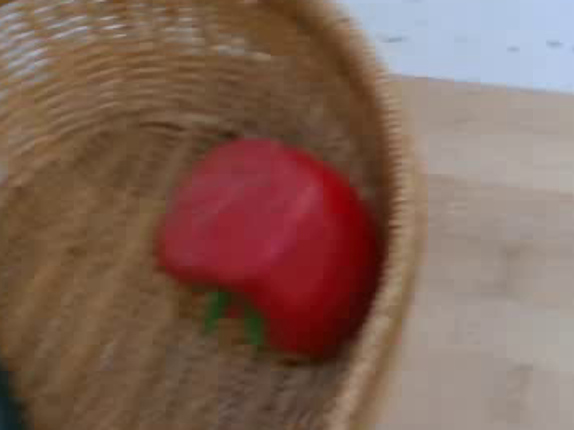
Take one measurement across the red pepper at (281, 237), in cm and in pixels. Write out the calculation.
True size ≈ 6.5 cm
Edge pixels: (228, 313), (330, 168)
Size in the image = √((330 − 228)² + (313 − 168)²) = 177 px
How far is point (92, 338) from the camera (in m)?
0.406
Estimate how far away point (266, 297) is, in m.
0.334
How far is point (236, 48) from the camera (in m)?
0.409
